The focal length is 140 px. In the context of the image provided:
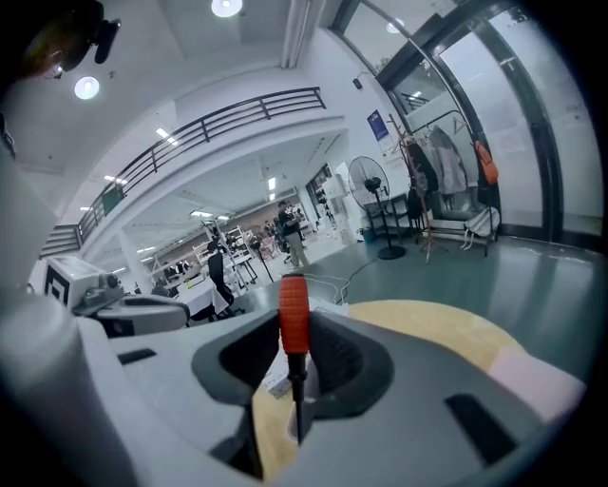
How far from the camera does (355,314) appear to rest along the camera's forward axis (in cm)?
34.0

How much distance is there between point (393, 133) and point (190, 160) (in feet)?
10.969

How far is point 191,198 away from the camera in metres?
3.047

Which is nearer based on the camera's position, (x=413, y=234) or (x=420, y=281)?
(x=420, y=281)

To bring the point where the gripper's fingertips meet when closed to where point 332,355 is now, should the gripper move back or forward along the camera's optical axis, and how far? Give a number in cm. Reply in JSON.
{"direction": "back", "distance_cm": 3.4}

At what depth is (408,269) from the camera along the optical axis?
1406 mm

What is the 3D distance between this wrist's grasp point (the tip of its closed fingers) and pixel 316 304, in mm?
321

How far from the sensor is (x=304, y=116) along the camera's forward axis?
87.51 inches

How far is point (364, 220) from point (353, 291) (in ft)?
5.579

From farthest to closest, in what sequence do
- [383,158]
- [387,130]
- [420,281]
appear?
[383,158]
[387,130]
[420,281]

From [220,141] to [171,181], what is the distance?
1157mm

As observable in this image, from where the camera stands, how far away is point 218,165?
2.136 metres

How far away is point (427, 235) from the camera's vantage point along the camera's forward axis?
5.899 feet

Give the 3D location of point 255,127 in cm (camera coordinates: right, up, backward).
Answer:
(-72.2, 205.2, -211.1)

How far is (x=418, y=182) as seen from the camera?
3.895 feet

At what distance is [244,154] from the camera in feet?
7.182

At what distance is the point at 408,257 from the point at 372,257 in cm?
55.3

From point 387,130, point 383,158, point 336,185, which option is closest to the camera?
point 387,130

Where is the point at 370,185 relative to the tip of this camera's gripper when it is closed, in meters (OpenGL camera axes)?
(0.997, 0.809, -1.603)

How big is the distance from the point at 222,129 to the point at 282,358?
345.7 centimetres

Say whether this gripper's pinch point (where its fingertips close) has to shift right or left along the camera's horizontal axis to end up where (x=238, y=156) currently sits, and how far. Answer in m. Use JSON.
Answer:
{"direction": "left", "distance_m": 0.974}

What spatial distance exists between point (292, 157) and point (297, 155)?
6.93 inches

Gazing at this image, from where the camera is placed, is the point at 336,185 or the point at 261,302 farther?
the point at 336,185

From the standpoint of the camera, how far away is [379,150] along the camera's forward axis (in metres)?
2.019

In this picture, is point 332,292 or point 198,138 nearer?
point 332,292

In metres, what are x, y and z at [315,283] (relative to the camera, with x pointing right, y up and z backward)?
(0.303, -0.616, -2.086)

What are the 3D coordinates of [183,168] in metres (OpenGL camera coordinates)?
(-2.004, 1.328, -2.019)
